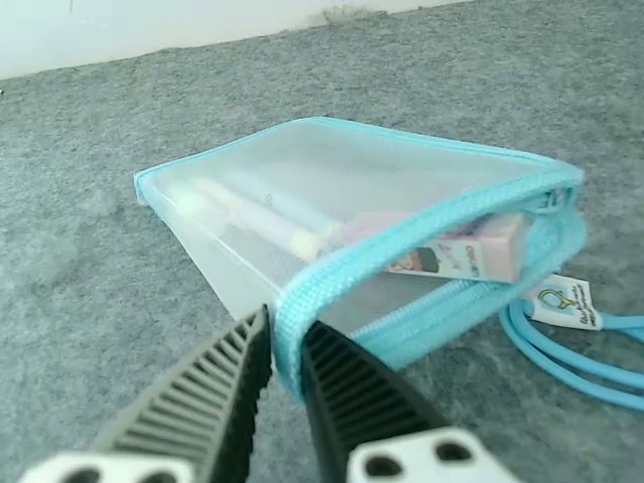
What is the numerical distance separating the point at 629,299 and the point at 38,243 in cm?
31.6

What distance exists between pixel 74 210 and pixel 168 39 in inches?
8.37

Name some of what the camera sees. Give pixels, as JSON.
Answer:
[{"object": "pink eraser", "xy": [474, 253]}]

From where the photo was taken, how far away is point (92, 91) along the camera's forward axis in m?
0.380

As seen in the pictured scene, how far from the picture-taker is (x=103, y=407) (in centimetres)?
20.2

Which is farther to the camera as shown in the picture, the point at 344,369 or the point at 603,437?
the point at 603,437

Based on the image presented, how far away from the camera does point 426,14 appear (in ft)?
1.316

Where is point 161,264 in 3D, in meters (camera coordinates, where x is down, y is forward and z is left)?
(0.012, 0.251, 0.088)

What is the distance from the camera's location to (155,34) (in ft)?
1.363

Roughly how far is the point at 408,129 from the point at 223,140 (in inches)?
5.02

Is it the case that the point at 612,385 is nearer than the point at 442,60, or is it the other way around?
the point at 612,385

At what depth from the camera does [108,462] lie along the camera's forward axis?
7.2 centimetres

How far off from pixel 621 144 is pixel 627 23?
0.505 ft

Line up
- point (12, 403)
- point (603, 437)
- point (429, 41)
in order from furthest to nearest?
point (429, 41) → point (12, 403) → point (603, 437)

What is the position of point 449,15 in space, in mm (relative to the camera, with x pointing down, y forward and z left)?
(-197, 395, -111)

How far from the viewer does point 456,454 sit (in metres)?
0.075

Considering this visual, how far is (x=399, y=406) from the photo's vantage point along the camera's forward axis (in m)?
0.088

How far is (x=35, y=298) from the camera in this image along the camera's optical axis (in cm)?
24.5
